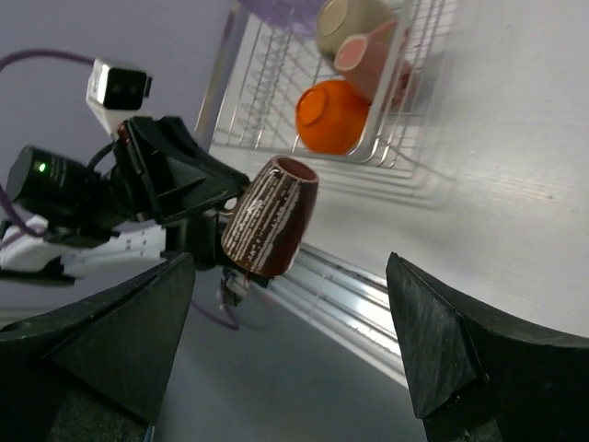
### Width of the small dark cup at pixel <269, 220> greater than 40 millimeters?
Yes

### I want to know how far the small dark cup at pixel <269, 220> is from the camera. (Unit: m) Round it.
0.28 meters

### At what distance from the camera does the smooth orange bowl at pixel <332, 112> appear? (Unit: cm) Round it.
47 centimeters

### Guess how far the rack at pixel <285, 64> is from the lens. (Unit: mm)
693 millimeters

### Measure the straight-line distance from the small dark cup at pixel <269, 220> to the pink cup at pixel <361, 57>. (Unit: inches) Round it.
9 inches

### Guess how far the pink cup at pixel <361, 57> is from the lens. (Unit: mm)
399 millimeters

